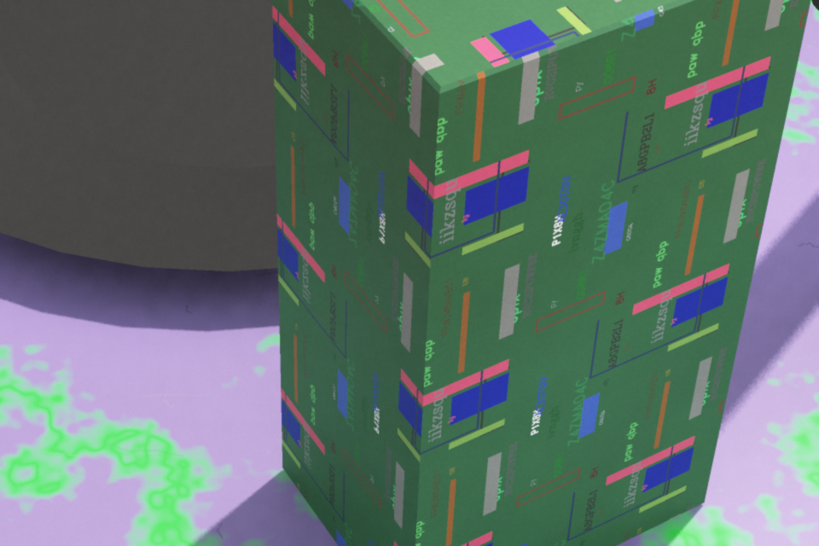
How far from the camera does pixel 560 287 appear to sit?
421mm

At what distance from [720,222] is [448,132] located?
9.2cm

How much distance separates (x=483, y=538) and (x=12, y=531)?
12.2cm

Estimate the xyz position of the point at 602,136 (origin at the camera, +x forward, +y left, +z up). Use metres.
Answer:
(0.396, -0.038, 0.027)

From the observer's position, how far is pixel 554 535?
0.486 metres

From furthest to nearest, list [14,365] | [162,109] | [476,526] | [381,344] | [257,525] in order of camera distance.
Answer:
1. [162,109]
2. [14,365]
3. [257,525]
4. [476,526]
5. [381,344]

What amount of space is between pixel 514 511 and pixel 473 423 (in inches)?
1.63

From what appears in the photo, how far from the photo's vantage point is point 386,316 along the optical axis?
0.422 m

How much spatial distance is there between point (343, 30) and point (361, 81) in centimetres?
1.0

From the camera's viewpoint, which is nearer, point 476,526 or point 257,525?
point 476,526

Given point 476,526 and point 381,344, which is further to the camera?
point 476,526

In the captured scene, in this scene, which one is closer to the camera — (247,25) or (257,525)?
(257,525)

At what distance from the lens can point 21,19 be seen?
646 mm

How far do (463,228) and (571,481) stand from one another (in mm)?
105

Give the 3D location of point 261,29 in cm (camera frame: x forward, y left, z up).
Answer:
(64.6, 4.8, 7.8)

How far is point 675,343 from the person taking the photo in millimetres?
460

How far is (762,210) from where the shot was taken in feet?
1.456

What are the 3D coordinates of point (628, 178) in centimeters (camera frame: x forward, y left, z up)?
(40.9, -4.5, 1.9)

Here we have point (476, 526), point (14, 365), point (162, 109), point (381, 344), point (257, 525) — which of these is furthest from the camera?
point (162, 109)

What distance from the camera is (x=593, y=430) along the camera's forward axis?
1.525ft

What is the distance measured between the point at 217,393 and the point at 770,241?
6.68 inches

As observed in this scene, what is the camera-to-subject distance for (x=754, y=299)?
1.874 ft

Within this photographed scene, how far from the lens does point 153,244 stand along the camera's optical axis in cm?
55.8
